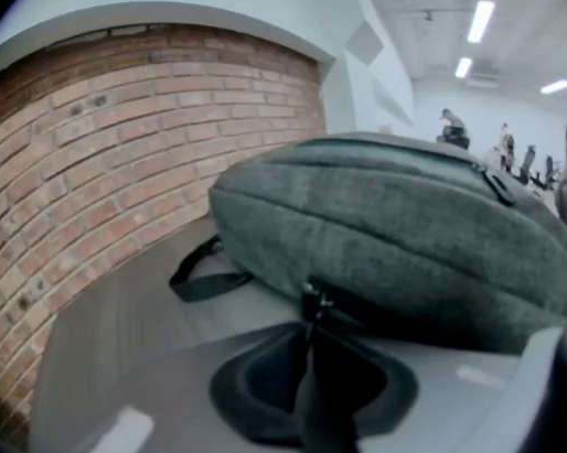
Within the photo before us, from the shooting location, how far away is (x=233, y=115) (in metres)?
0.546

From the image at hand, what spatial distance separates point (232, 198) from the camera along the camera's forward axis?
0.161 metres

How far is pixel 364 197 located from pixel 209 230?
15.68 inches

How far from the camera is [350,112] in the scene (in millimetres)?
814

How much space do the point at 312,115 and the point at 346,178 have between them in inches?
37.96

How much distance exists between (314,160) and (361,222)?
6.2 cm

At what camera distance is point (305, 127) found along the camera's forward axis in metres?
0.817

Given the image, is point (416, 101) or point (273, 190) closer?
point (273, 190)

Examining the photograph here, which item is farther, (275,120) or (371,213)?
(275,120)

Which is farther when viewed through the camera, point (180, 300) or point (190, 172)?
point (190, 172)

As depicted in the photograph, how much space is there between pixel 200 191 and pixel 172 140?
0.176 meters

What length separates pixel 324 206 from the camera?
104mm

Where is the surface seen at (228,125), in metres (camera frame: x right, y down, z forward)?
(-0.199, -0.359, 0.544)

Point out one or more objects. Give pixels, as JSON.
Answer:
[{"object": "slider", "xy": [311, 303]}, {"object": "brick wall", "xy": [119, 155]}]

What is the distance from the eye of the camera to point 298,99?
75.0cm

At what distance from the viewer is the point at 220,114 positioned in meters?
0.513

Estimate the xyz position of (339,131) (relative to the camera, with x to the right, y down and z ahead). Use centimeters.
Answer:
(32.1, -58.1, 90.5)

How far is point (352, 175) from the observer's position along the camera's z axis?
0.096 meters
